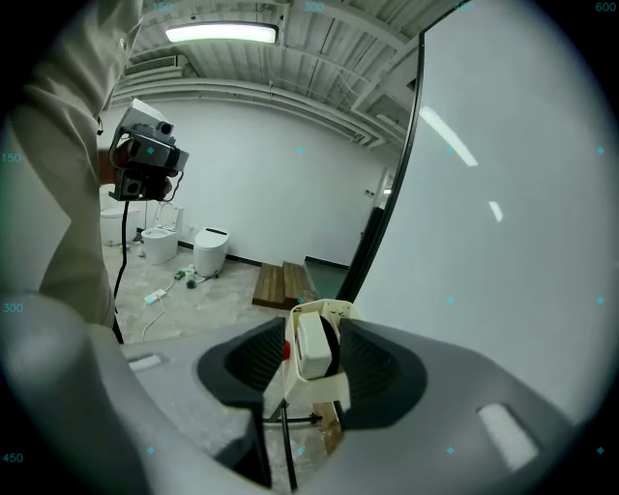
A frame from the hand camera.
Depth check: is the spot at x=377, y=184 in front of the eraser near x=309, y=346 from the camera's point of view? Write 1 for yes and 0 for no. 0
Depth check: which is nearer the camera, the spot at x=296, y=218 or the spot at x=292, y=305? The spot at x=292, y=305 is nearer the lens.
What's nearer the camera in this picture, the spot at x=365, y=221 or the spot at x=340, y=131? Looks like the spot at x=340, y=131.
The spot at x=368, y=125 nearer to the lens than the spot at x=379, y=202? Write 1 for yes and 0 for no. 1
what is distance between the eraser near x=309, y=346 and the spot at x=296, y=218 I get 2.25 meters.
